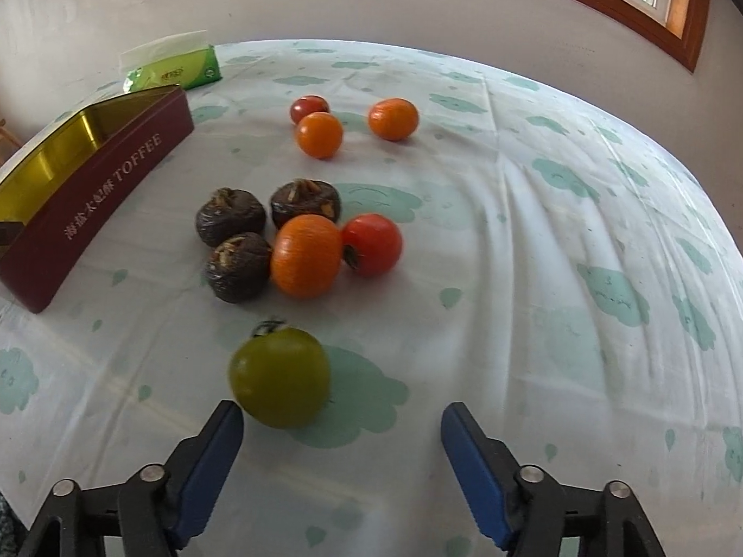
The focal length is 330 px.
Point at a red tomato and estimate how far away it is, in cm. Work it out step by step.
Position in the image: (371, 237)
Edge pixels: (369, 213), (375, 275)
Apparent size = √((375 - 369)² + (275 - 213)²) = 62 px
Real size ≈ 3.0 cm
Distance = focal length × real size / apparent size = 330 × 3.0 / 62 = 16.0 cm
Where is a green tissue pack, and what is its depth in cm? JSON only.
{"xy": [184, 58], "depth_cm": 30.7}
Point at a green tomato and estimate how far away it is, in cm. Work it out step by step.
Position in the image: (280, 372)
Edge pixels: (241, 346), (323, 405)
Apparent size = √((323 - 241)² + (405 - 346)²) = 101 px
Real size ≈ 3.5 cm
Distance = focal length × real size / apparent size = 330 × 3.5 / 101 = 11.4 cm
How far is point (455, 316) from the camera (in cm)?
15.4
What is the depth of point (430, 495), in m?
0.112
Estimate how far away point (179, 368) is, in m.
0.141
